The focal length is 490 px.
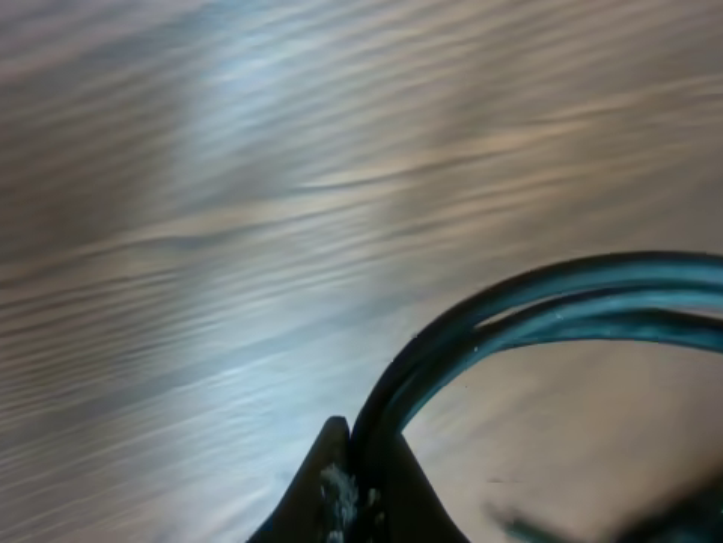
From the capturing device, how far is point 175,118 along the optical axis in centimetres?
20.8

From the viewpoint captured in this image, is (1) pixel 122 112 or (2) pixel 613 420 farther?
(2) pixel 613 420

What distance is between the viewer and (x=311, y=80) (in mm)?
221

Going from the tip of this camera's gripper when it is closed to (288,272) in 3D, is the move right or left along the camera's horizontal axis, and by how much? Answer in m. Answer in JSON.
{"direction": "left", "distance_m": 0.037}

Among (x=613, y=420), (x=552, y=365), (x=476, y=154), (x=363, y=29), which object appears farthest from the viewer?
(x=613, y=420)

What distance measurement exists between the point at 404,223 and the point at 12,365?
19.5 cm

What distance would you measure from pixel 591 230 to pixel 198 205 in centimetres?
23.1

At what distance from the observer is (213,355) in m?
0.25

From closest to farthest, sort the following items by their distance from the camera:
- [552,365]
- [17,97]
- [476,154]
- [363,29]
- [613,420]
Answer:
[17,97] → [363,29] → [476,154] → [552,365] → [613,420]

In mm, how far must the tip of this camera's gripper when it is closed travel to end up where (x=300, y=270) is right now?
160

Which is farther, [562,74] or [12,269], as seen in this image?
[562,74]

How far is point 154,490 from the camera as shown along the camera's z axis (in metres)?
0.26

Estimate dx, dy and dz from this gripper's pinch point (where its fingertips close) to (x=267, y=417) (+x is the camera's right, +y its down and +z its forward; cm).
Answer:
(-5.3, 4.6, 17.5)

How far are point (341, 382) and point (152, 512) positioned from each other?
12.3 centimetres

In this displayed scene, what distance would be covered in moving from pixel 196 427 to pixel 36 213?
0.13 meters

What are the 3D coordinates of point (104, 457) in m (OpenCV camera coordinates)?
(-0.129, 0.094, 0.247)

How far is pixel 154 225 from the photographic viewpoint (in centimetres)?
21.9

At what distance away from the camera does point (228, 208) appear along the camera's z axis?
0.23 m

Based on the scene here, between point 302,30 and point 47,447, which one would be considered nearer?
point 302,30

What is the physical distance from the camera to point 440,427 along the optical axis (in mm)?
315

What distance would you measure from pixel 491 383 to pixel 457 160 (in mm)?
148

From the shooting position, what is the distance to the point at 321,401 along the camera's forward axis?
279mm

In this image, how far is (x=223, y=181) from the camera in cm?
22.3

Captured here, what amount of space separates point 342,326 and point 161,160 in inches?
4.79

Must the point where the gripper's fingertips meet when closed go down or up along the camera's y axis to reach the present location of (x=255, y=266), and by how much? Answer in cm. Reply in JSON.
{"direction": "up", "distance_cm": 3.6}

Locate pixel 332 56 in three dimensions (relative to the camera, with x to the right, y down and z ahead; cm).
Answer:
(-1.3, -9.7, 22.0)

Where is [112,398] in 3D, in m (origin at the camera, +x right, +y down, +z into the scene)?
(-0.121, 0.062, 0.239)
